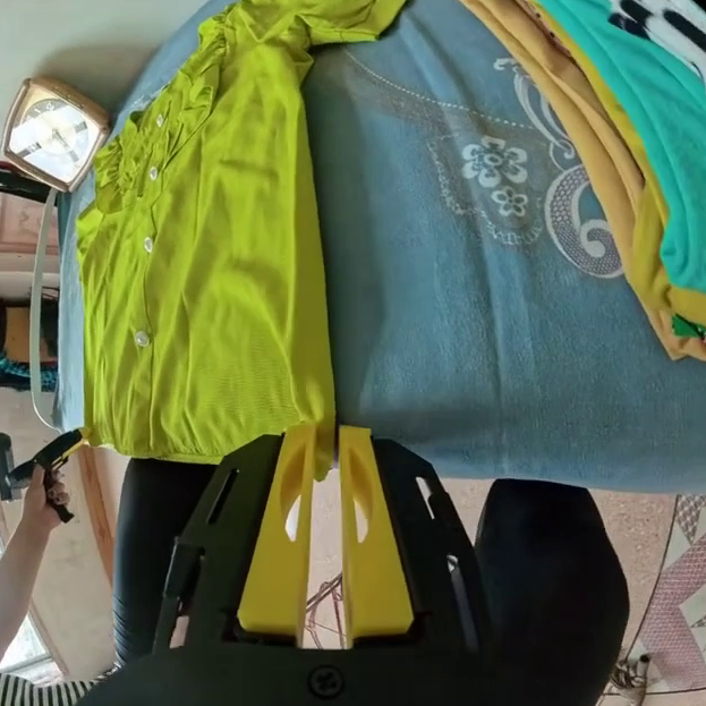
The spot at (358, 161) lies at roughly 21.3 centimetres from the camera.
The spot at (359, 169) lies at roughly 21.2 centimetres from the camera.
The spot at (484, 243) lies at roughly 16.3 centimetres from the camera.
